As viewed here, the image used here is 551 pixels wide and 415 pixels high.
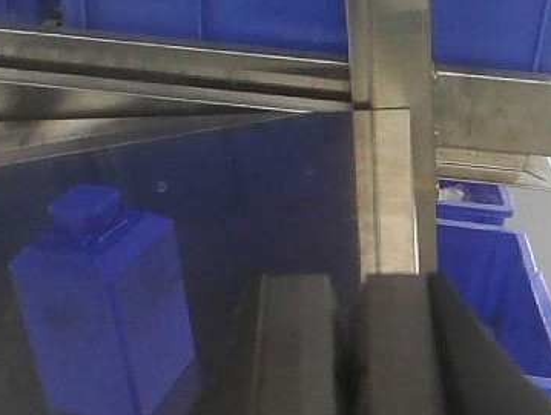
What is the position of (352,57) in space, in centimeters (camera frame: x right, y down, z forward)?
(5.7, -11.3, 56.2)

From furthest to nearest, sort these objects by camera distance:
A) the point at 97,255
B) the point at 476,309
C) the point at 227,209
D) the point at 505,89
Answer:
1. the point at 476,309
2. the point at 505,89
3. the point at 227,209
4. the point at 97,255

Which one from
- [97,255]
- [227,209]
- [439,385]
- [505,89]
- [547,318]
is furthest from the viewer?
[547,318]

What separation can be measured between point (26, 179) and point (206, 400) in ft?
1.54

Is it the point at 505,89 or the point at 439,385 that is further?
the point at 505,89

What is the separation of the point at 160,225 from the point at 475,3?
38.4 cm

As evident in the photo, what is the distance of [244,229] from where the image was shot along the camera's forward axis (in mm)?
440

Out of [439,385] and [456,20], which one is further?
[456,20]

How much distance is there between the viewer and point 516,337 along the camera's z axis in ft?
3.47

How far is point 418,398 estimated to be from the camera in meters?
0.09

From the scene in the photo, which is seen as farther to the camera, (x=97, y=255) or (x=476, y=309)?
(x=476, y=309)

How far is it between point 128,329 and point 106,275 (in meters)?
0.02

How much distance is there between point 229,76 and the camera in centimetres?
63.1

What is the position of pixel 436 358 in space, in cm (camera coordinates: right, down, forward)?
(2.0, 1.9, 9.8)

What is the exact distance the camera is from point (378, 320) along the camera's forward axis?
0.343 ft

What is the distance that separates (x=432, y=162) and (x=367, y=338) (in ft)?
1.59

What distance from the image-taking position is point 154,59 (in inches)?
24.97

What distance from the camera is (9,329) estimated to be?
1.247 ft

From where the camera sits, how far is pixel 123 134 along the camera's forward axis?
597 mm

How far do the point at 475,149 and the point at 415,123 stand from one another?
3.22 inches

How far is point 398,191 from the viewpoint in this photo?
46.1 centimetres

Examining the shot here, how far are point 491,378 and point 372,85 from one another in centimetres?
49.3

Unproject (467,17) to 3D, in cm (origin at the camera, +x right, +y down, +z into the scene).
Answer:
(15.5, -15.3, 59.2)
